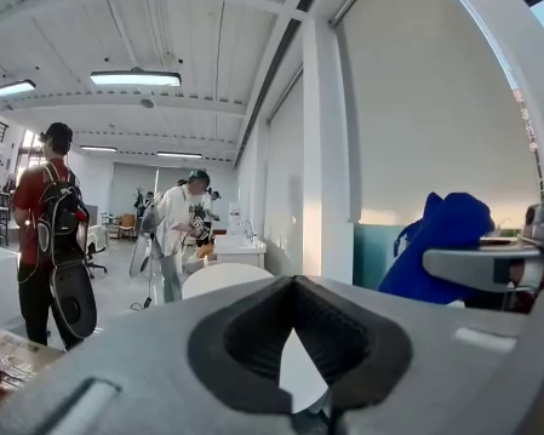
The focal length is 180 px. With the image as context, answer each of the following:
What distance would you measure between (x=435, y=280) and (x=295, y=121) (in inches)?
74.68

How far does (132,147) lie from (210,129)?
2069 millimetres

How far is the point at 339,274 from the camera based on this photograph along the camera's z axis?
2.991ft

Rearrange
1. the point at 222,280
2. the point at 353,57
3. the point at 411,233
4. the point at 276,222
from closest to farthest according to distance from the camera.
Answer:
1. the point at 411,233
2. the point at 353,57
3. the point at 222,280
4. the point at 276,222

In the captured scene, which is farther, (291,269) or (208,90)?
(208,90)

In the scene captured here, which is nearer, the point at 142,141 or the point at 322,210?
the point at 322,210

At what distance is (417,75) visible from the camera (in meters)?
0.450

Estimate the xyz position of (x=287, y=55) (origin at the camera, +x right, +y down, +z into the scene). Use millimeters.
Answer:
(112, -1567, 1358)

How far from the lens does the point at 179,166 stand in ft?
13.622

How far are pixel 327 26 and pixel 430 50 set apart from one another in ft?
3.194

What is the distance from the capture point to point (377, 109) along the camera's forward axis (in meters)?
0.676

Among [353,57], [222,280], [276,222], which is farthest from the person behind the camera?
[276,222]

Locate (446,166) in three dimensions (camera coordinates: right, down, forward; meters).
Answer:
(0.567, -0.150, 0.424)

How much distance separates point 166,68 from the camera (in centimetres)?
172.6

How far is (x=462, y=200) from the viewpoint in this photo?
114mm

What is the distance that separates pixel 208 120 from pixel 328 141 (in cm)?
306.9

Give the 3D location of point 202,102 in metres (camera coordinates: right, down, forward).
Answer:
(-1.137, -1.769, 2.478)

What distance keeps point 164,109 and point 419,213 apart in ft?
12.101

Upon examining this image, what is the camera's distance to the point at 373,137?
0.719 metres

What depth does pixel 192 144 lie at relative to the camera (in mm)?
3937

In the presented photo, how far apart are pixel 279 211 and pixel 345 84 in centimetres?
145.2

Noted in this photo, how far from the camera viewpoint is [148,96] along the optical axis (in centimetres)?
192.1
